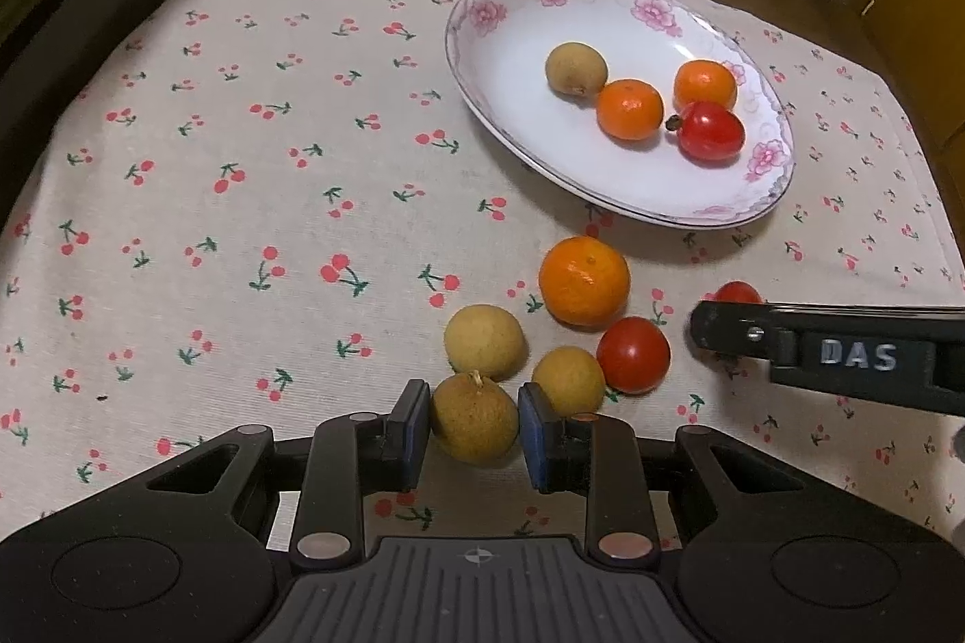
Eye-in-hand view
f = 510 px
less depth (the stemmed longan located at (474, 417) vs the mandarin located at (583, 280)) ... The stemmed longan.
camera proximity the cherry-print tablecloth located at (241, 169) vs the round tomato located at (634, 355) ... The round tomato.
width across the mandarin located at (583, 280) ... 3.4 cm.
